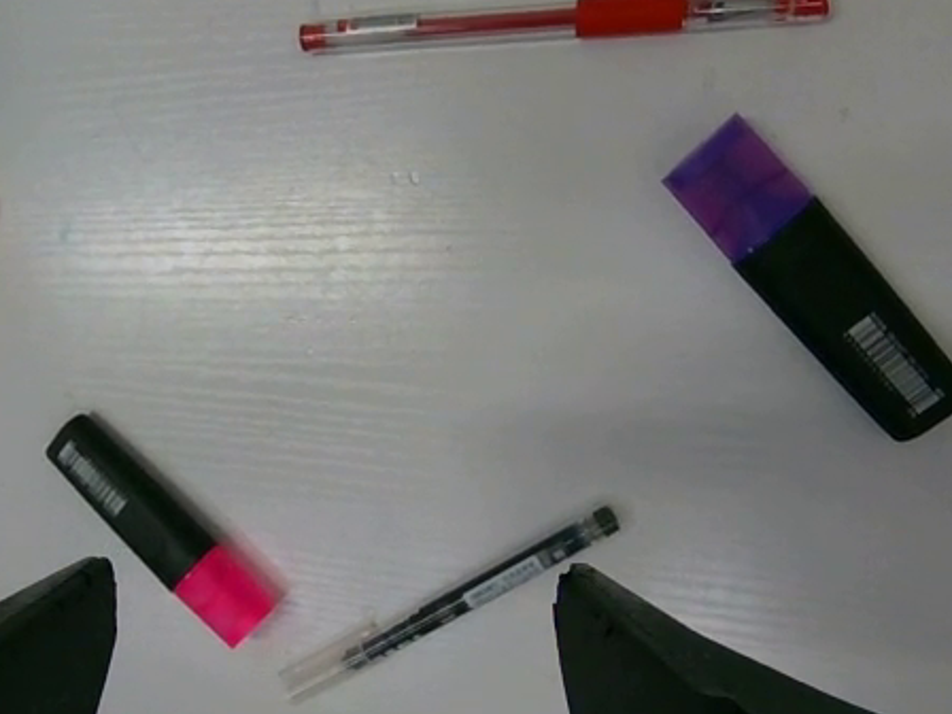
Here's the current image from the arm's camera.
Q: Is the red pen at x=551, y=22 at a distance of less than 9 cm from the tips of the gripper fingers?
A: No.
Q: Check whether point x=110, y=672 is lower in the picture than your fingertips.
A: Yes.
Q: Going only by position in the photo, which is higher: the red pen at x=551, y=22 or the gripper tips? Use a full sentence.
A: The red pen at x=551, y=22 is higher in the photo.
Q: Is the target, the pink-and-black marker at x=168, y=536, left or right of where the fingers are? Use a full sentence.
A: For alignment with the pink-and-black marker at x=168, y=536, the direction of travel is left.
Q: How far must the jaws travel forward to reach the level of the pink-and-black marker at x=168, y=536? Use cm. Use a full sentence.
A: The approach-axis offset between the TCP and the pink-and-black marker at x=168, y=536 is 9.9 cm.
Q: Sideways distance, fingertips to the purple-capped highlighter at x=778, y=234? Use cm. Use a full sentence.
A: The left/right displacement of the purple-capped highlighter at x=778, y=234 relative to the tool tip is 12.0 cm to the right.
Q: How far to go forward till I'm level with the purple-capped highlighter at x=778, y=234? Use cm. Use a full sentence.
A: The approach depth from the fingertips to the purple-capped highlighter at x=778, y=234 is about 11.9 cm.
